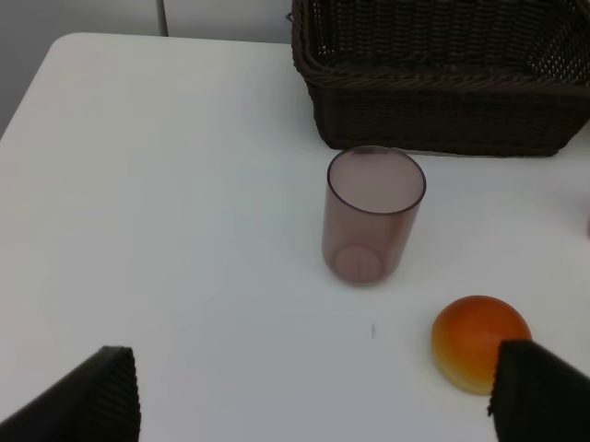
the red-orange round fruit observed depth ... 15.0 inches
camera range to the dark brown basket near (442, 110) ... 19.6 inches
